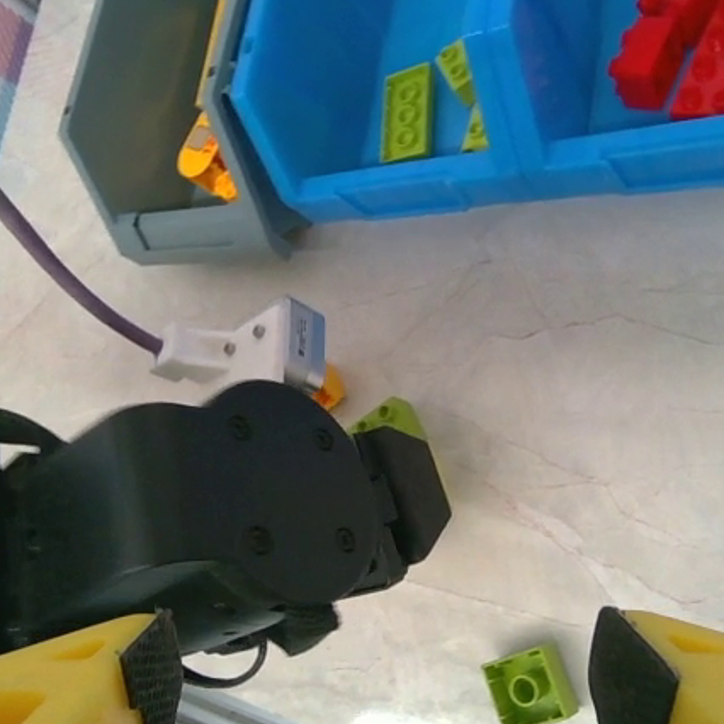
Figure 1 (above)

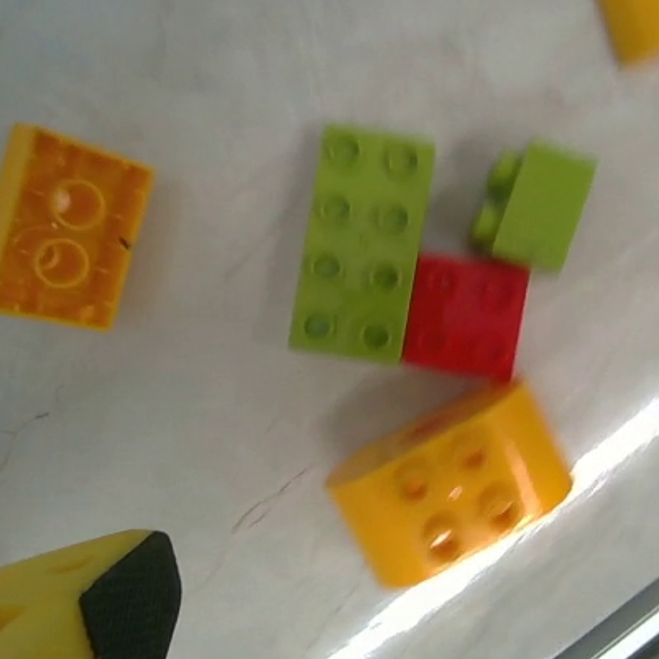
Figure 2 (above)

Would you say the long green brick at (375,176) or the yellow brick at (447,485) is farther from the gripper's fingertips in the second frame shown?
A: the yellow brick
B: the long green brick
B

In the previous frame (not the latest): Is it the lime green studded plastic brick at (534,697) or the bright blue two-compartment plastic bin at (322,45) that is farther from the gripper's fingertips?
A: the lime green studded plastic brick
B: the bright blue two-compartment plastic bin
B

